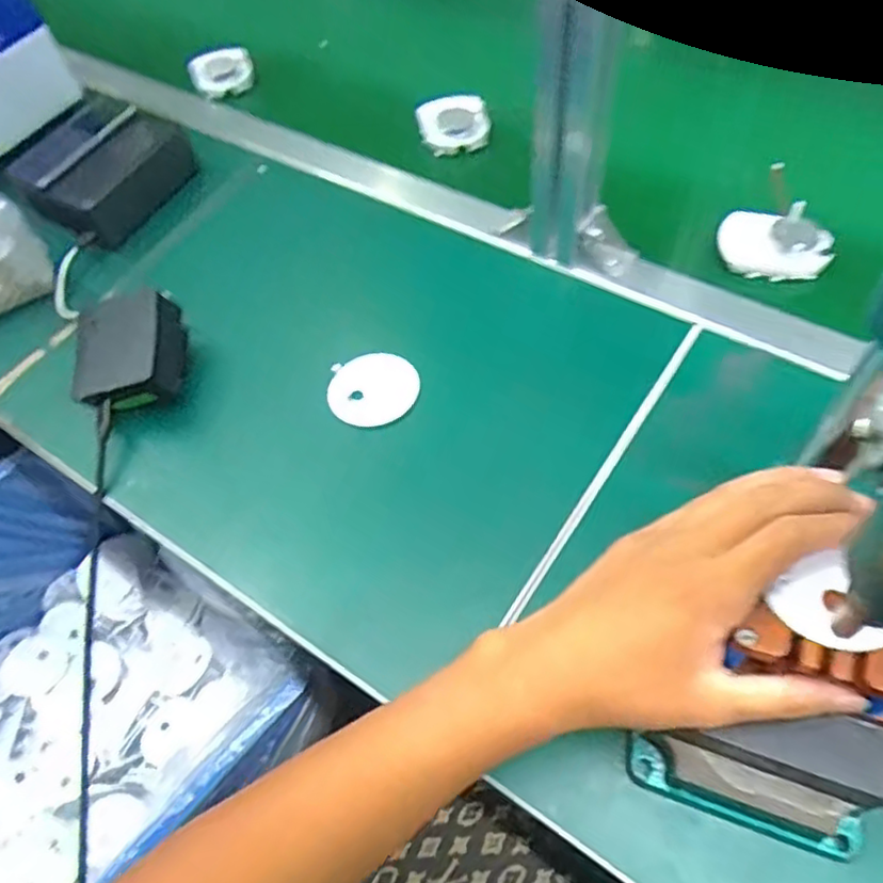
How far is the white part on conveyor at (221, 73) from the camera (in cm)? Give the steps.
Edges: (188, 73), (255, 73)
Actual size ≈ 6.9 cm
Size in pixels = 255 - 188 = 67 px
Focal length ≈ 700 px
Depth = focal length · actual size / size in pixels = 700 · 6.9 / 67 = 72.1 cm
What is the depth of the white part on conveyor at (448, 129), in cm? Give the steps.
Edges: (416, 122), (491, 122)
Actual size ≈ 7.1 cm
Size in pixels = 491 - 416 = 75 px
Depth = focal length · actual size / size in pixels = 700 · 7.1 / 75 = 66.3 cm
